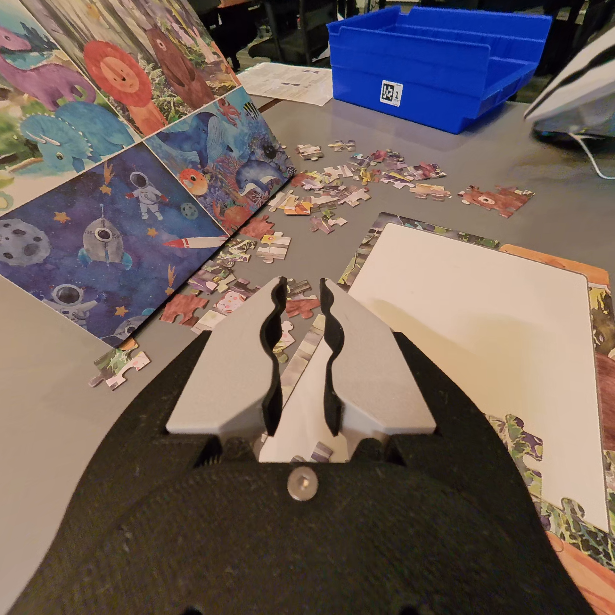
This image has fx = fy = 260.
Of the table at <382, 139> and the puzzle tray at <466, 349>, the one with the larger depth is the table.
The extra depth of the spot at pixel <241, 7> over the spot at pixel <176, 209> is 162.2 cm.
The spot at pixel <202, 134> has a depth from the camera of 27.1 cm.
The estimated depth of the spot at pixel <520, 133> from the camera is 40.4 cm.
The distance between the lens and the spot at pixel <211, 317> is 22.9 cm.
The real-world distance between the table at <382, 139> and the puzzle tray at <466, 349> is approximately 36.7 cm.
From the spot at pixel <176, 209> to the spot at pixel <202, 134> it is 9.2 cm.
